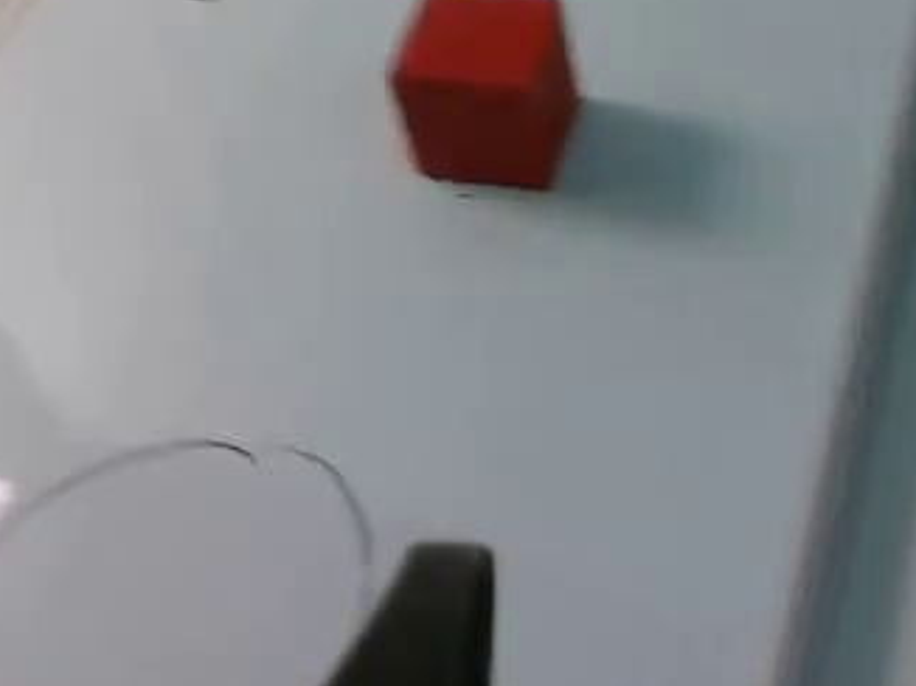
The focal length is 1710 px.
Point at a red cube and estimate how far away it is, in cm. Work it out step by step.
Position in the image: (481, 77)
Opposite edges: (391, 78), (576, 92)
Size in pixels = sqrt((576 - 391)^2 + (92 - 78)^2) = 186 px
Real size ≈ 6.6 cm
Distance = focal length * real size / size in pixels = 1710 * 6.6 / 186 = 60.7 cm
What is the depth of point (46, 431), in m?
0.562
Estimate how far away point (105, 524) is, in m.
0.533
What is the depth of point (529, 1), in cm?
58.5
